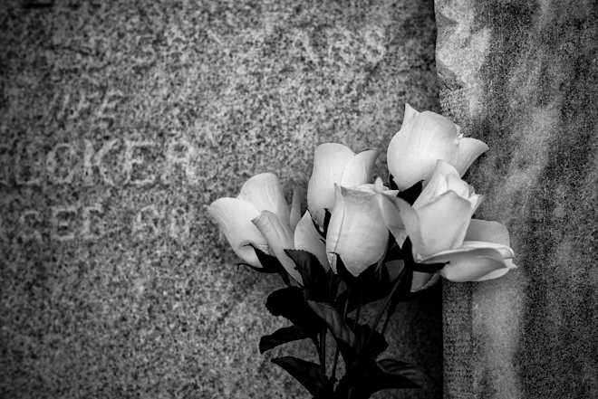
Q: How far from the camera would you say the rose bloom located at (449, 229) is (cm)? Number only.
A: 54.0
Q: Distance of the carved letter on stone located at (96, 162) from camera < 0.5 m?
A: no
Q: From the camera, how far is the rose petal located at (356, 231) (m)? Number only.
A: 0.564
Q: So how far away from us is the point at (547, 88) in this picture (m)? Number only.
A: 0.640
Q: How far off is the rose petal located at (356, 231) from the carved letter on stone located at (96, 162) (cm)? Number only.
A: 29.3
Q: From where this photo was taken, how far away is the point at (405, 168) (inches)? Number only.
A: 23.5
